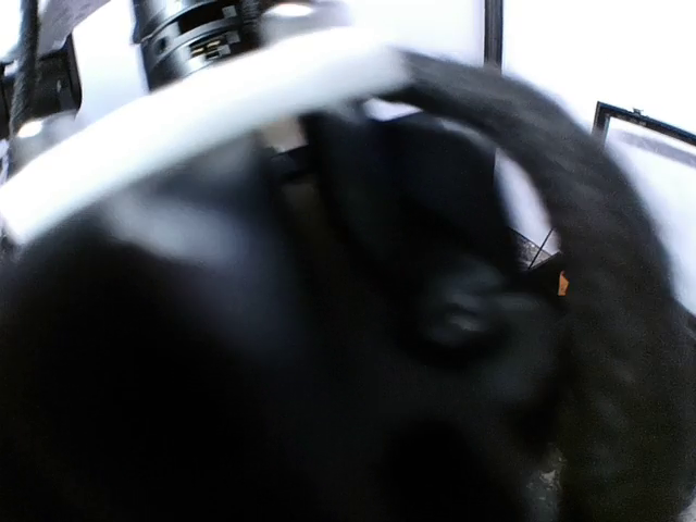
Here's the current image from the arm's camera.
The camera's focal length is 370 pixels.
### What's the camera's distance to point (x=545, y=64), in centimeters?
56.0 centimeters.

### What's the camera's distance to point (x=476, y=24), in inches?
24.8 inches.

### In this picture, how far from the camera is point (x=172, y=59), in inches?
3.7 inches.

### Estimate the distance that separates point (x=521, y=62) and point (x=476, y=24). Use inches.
4.9 inches.

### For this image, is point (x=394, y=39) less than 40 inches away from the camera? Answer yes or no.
Yes.

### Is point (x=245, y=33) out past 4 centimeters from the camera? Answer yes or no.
Yes.

